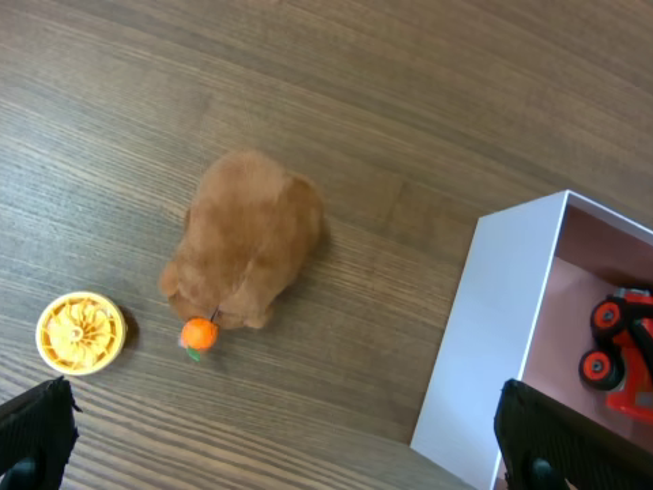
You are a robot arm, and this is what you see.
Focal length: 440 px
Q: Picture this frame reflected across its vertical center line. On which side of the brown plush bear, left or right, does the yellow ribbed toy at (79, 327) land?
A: right
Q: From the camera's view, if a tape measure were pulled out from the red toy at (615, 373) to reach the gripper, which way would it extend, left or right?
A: left
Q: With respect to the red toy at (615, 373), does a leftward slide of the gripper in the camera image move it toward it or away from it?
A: away from it
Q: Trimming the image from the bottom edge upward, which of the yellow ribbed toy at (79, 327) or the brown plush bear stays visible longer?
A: the brown plush bear
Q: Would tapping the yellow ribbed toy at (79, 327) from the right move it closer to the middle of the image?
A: no
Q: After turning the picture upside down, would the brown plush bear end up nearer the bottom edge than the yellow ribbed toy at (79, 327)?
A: yes
